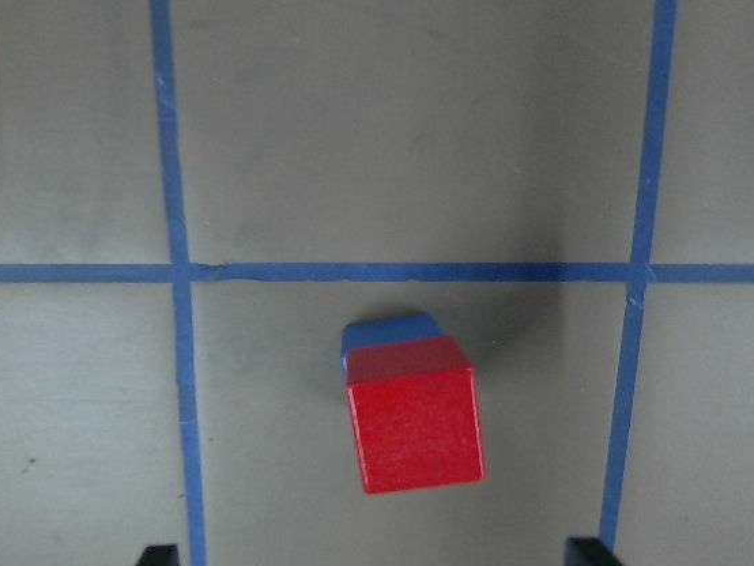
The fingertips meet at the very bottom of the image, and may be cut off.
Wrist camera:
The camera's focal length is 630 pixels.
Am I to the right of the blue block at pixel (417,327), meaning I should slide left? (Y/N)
N.

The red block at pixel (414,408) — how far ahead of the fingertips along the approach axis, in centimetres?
Estimated 8.8 centimetres.

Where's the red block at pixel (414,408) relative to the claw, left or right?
The red block at pixel (414,408)? right.

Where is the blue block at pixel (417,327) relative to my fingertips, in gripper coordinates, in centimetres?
The gripper should go 3.4 centimetres to the right, 4.4 centimetres up and 15.4 centimetres forward.

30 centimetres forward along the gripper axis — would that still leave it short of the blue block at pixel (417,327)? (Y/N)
N.

